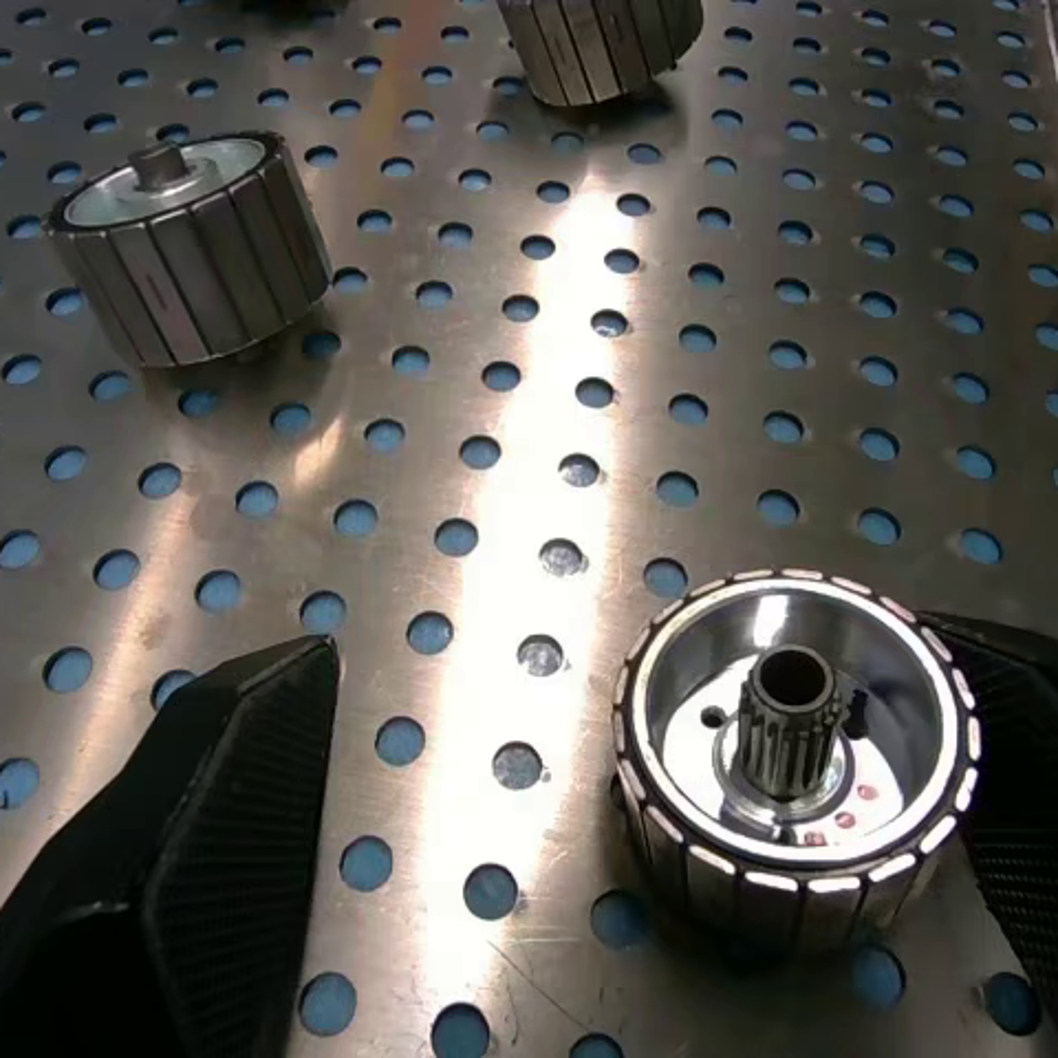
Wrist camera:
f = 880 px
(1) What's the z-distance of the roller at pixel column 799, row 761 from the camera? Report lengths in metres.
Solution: About 0.088 metres.
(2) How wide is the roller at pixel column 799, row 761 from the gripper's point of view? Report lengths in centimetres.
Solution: I'd say 3.6 centimetres.
